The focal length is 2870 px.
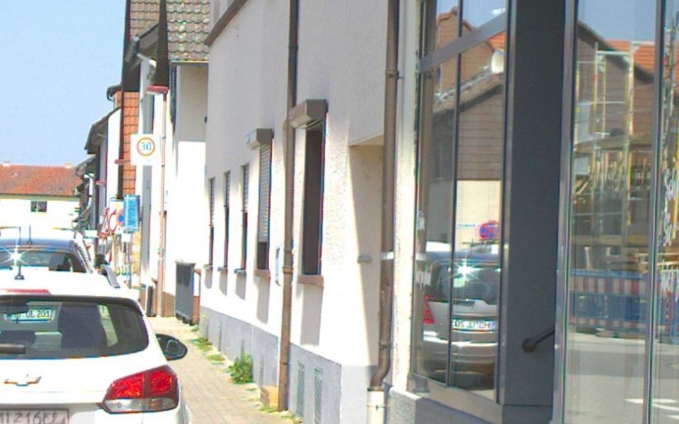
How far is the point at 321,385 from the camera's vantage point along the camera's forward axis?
26409 mm

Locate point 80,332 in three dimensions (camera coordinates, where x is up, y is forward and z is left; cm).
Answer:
(-65, 1550, 140)

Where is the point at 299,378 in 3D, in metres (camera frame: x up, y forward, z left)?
(-1.69, 29.36, 0.41)

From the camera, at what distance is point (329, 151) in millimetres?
26060

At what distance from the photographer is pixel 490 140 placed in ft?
54.4

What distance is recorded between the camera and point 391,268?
22.5 m

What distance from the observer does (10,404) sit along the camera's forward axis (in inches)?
540

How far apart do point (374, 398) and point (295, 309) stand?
7.37m

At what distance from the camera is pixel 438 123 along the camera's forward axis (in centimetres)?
1849

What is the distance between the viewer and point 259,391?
99.2 ft

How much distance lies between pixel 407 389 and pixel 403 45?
2.61m

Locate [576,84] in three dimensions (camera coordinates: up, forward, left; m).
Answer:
(0.63, 14.45, -1.18)

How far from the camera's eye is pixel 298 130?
29.8 m

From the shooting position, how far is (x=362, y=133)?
23379 mm
